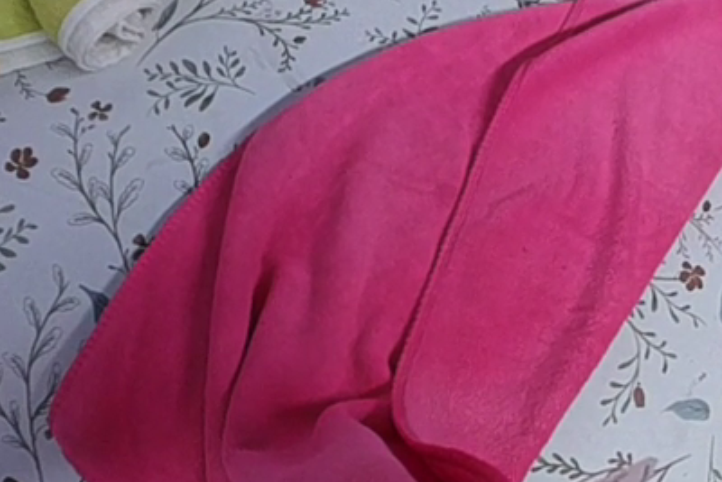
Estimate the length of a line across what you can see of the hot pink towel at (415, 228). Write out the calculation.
True span ≈ 19.0 cm
Edges: (263, 128), (604, 352)
Apparent span = √((604 - 263)² + (352 - 128)²) = 408 px
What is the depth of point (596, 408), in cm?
28.0
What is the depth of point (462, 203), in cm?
28.5
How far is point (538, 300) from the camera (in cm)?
28.2
